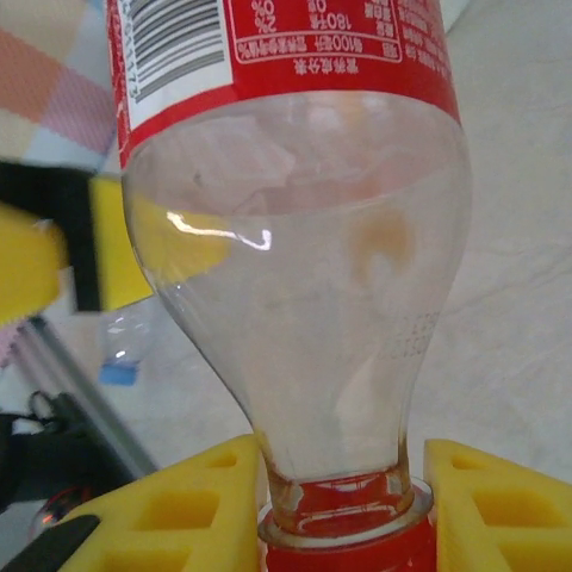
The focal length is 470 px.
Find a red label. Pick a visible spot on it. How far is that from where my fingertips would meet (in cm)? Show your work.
Where the fingertips would meet: pixel (347, 464), depth ≈ 9.3 cm
Red label: pixel (187, 58), depth ≈ 6.8 cm
Ahead = object depth - fingertip depth = 6.8 - 9.3 = -2.5 cm
Right of the fingertips ≈ -2.4 cm
Down from the fingertips ≈ -6.8 cm
Straight-line distance = sqrt(ahead^2 + right^2 + down^2) = sqrt((-2.5)^2 + (-2.4)^2 + (-6.8)^2) = 7.6 cm
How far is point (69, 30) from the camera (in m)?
0.616
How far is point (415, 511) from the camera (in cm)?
7.3
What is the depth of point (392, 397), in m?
0.074
